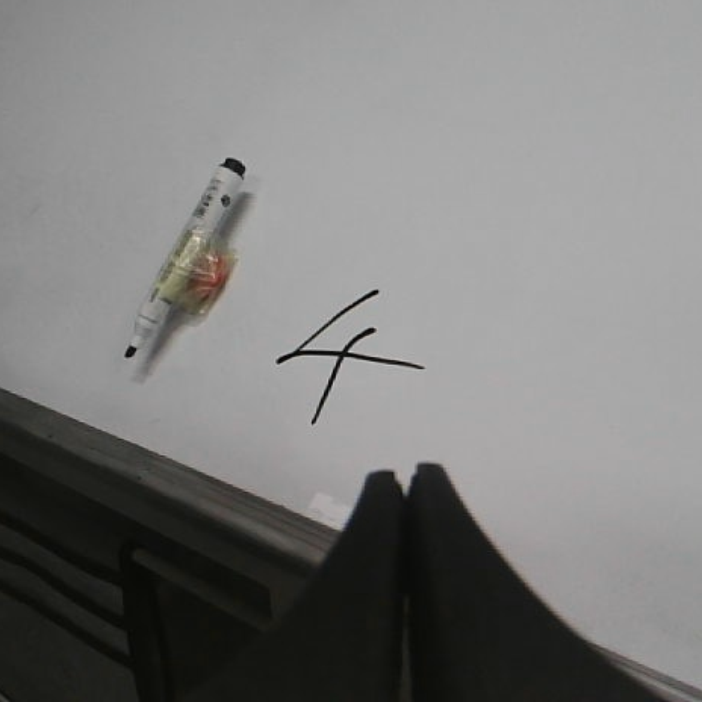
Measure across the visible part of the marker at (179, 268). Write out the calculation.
True size ≈ 13.3 cm
Endpoints: (131, 356), (238, 161)
Size in the image = √((238 - 131)² + (356 - 161)²) = 222 px
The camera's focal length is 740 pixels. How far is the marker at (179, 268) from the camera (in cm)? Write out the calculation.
Distance from the camera = focal length · true size / size in the image = 740 · 13.3 / 222 = 44.3 cm
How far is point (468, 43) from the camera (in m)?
0.418
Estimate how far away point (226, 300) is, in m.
0.434
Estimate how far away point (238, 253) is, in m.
0.443
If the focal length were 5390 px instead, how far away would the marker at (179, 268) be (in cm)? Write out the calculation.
Distance from the camera = focal length · true size / size in the image = 5390 · 13.3 / 222 = 322.9 cm
